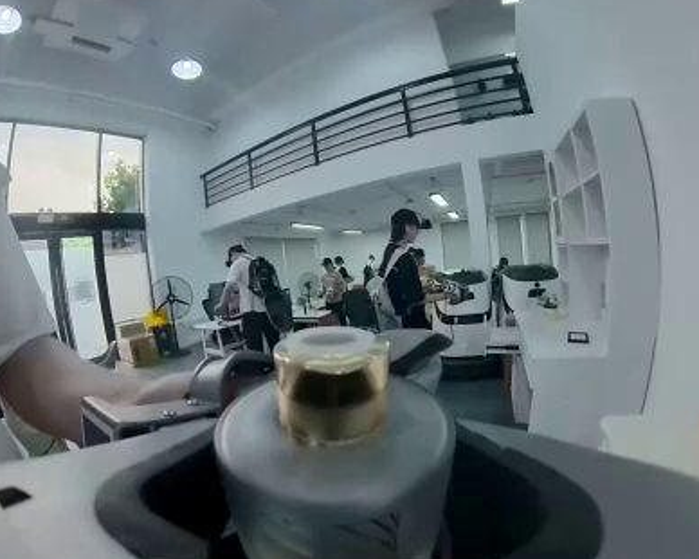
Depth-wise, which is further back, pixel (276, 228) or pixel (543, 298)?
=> pixel (276, 228)
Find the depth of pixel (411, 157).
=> 3.28 m
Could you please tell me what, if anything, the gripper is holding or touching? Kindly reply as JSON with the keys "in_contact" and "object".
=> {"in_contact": true, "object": "a translucent, bottle-like container with a gold-coloured neck"}
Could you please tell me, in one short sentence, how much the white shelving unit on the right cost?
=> I'm sorry, but I can't tell its price from the photo.
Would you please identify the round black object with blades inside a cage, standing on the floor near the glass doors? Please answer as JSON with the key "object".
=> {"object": "standing fan"}
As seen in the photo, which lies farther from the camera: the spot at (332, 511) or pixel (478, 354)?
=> pixel (478, 354)
